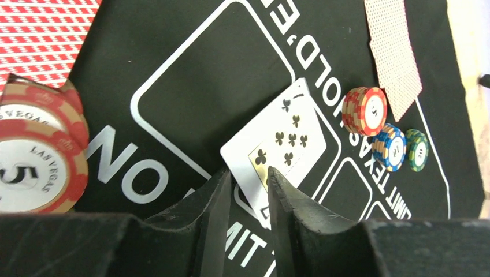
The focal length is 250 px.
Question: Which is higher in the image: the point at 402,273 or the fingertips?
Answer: the fingertips

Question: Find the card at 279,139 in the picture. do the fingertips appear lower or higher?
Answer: lower

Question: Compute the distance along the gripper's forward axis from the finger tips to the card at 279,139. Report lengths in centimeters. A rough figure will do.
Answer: 3 cm

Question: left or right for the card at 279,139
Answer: right

